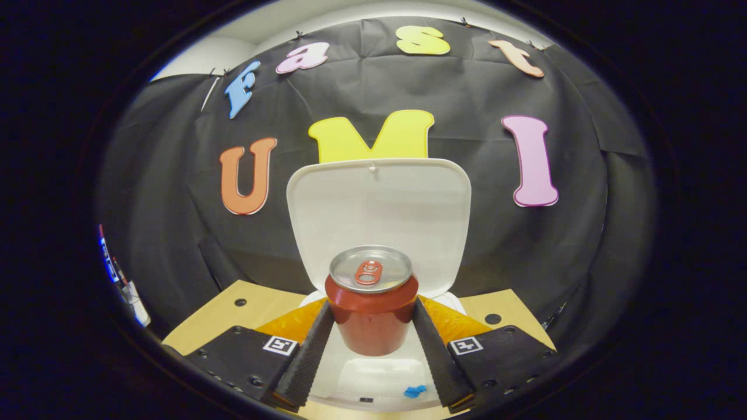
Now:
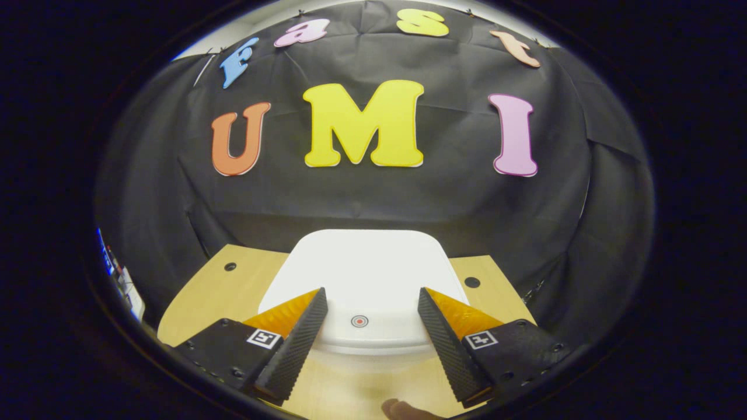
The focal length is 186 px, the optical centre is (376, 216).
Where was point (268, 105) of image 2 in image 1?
[274, 140]
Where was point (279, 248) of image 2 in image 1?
[291, 289]
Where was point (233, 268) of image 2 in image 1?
[243, 303]
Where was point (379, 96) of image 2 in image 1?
[388, 130]
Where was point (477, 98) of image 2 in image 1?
[490, 123]
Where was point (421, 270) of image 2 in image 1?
hidden
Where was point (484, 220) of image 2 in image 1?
[505, 256]
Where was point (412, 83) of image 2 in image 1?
[421, 112]
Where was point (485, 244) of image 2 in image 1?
[506, 279]
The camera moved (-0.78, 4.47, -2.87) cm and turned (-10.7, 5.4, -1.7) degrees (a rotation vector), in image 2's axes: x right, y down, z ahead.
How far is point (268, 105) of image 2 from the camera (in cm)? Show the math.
Same point in image 1: (274, 140)
Lens distortion: too large to triangulate
Estimated depth ≈ 43.9 cm
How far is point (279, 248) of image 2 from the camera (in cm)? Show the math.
Same point in image 1: (291, 289)
Lens distortion: too large to triangulate
Estimated depth ≈ 67.1 cm
